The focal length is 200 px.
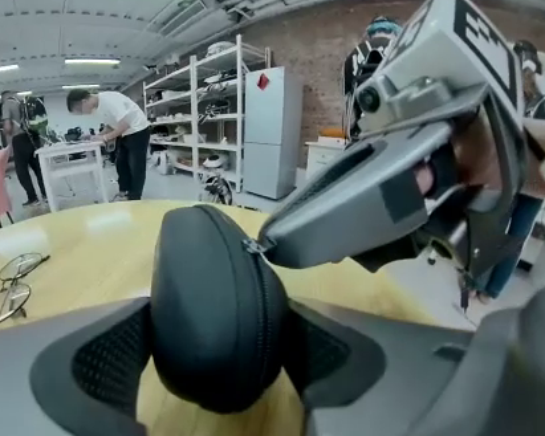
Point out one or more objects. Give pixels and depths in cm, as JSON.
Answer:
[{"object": "white table", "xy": [72, 150], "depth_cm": 104.1}, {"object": "case", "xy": [216, 313], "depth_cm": 7.4}]

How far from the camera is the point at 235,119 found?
262.4cm

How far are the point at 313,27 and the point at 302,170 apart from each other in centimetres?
186.7

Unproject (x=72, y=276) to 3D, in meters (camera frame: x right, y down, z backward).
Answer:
(-0.194, 0.066, -0.133)

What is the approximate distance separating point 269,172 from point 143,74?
16.551 feet

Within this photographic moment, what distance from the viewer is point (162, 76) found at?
2.964 metres

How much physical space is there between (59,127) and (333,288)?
7.696 m

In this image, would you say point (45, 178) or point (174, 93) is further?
point (174, 93)

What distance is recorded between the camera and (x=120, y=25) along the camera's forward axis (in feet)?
5.763

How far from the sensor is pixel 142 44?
278.5 cm

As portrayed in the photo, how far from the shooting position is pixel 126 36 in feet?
7.432

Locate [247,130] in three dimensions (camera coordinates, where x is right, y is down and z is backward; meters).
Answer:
(-0.270, -1.062, -2.285)

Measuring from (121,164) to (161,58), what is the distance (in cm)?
403.0

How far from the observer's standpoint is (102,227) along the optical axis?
8.85 inches

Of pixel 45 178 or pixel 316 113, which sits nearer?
pixel 45 178

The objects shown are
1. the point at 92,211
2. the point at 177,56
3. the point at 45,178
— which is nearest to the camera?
the point at 92,211

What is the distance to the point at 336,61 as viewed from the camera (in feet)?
6.594

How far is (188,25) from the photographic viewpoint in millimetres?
2123
